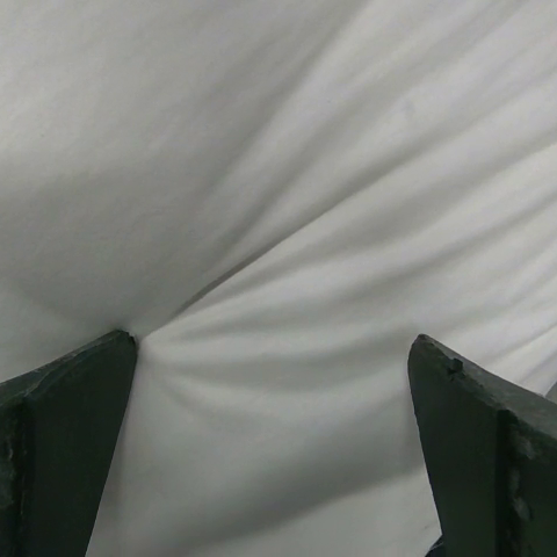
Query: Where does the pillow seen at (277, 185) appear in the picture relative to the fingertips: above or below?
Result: above
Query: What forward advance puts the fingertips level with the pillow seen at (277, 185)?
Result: 0.020 meters
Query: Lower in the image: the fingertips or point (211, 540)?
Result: point (211, 540)
